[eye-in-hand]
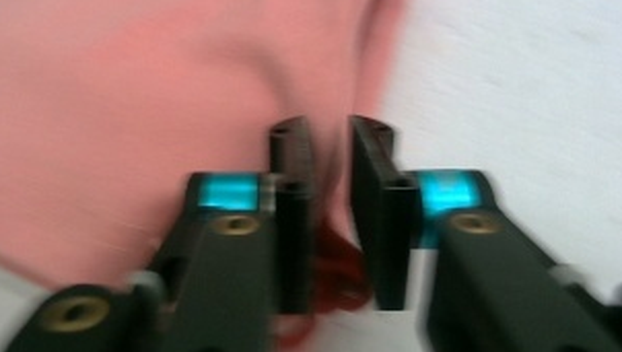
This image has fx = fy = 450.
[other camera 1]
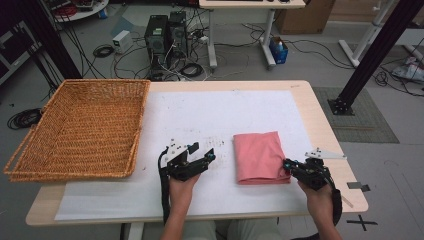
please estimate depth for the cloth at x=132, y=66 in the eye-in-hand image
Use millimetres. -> 167 millimetres
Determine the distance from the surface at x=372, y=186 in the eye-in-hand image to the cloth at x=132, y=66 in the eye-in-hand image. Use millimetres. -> 122 millimetres
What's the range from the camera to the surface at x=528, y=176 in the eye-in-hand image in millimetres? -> 147 millimetres
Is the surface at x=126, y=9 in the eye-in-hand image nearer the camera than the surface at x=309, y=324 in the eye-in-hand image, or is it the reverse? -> the surface at x=309, y=324 in the eye-in-hand image
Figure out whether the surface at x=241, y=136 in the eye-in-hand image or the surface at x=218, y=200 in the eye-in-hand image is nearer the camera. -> the surface at x=218, y=200 in the eye-in-hand image
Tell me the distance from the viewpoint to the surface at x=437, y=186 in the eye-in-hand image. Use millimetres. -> 83 millimetres
